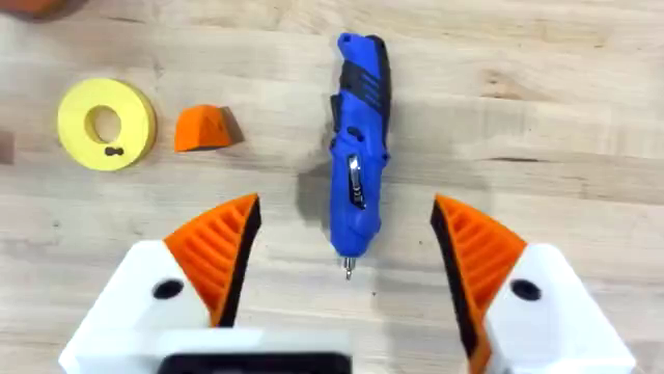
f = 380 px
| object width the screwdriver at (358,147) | 5 centimeters |
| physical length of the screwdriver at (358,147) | 20 centimeters |
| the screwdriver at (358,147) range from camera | 34 centimeters |
